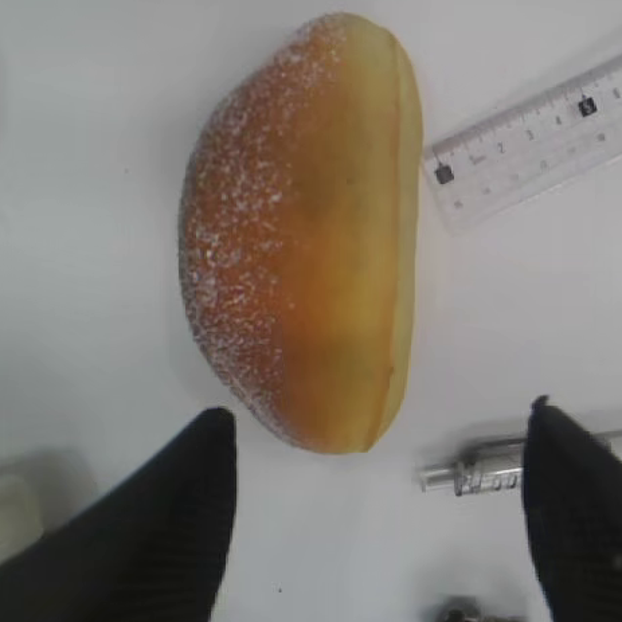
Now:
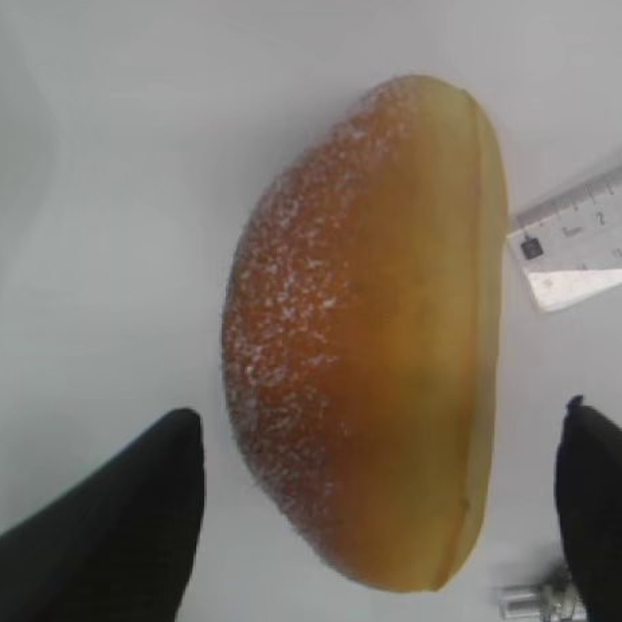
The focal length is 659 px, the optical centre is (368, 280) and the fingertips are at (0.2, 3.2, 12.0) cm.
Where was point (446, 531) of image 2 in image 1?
[375, 393]
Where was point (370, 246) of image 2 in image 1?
[309, 153]
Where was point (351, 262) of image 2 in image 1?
[294, 164]
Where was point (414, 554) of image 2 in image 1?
[348, 415]
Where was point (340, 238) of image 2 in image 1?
[284, 145]
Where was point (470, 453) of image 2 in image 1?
[394, 324]
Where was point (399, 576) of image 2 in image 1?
[336, 435]
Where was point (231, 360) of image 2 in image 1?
[191, 246]
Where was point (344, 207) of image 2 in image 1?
[287, 119]
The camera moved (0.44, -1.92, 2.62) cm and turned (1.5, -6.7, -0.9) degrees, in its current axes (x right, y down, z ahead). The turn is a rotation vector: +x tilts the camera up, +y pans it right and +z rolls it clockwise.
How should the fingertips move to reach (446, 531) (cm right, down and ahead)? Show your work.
In image 1: (375, 393)
Lens distortion: small
Corrected for the turn = (375, 393) rotated by (-1.5, 6.7, 0.9) degrees = (451, 413)
Shift in y = 413 − 531 = -118 px
Pixels from centre = 413 − 280 = 133 px
Depth = (focal length × move down − pixels from centre × move ahead) ÷ shift = (659 × (-1.92) − 133 × 2.62) ÷ (-118) = (-1265.28 − 348.46) ÷ (-118) = -1613.74 ÷ (-118) = 13.7 cm
Right of the camera = (x − centre x) × depth ÷ focal length = (446 − 368) × 13.7 ÷ 659 = 1.6 cm
Down from the camera = (y − centre y) × depth ÷ focal length = (531 − 280) × 13.7 ÷ 659 = 5.2 cm
From the fingertips = (right, down, depth) − fingertips = (1.6, 5.2, 13.7) − (0.2, 3.2, 12.0) = (1.4, 2.0, 1.7) cm
Would the fingertips close on that exact spot? no
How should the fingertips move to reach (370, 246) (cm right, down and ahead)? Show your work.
In image 1: (309, 153)
Lens distortion: small
Corrected for the turn = (309, 153) rotated by (-1.5, 6.7, 0.9) degrees = (388, 171)
Shift in y = 171 − 246 = -75 px
Pixels from centre = 171 − 280 = -109 px
Depth = (focal length × move down − pixels from centre × move ahead) ÷ shift = (659 × (-1.92) − (-109) × 2.62) ÷ (-75) = (-1265.28 − (-285.58)) ÷ (-75) = -979.7 ÷ (-75) = 13.1 cm
Right of the camera = (x − centre x) × depth ÷ focal length = (370 − 368) × 13.1 ÷ 659 = 0.0 cm
Down from the camera = (y − centre y) × depth ÷ focal length = (246 − 280) × 13.1 ÷ 659 = -0.7 cm
From the fingertips = (right, down, depth) − fingertips = (0.0, -0.7, 13.1) − (0.2, 3.2, 12.0) = (-0.2, -3.9, 1.1) cm
Would the fingertips close on that exact spot? no
